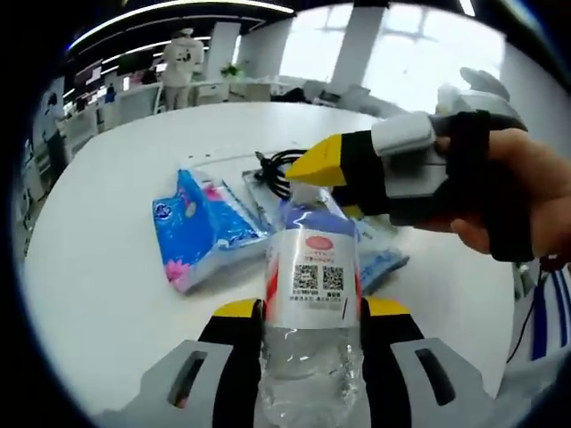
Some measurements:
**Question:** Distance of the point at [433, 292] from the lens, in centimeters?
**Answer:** 18.0

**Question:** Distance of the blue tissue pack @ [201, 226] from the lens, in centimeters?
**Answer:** 15.8

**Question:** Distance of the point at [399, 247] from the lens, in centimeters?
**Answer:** 22.6

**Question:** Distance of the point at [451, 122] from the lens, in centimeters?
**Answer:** 6.9

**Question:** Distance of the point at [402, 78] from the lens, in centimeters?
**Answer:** 165.5

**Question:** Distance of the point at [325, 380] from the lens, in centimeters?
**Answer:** 6.7

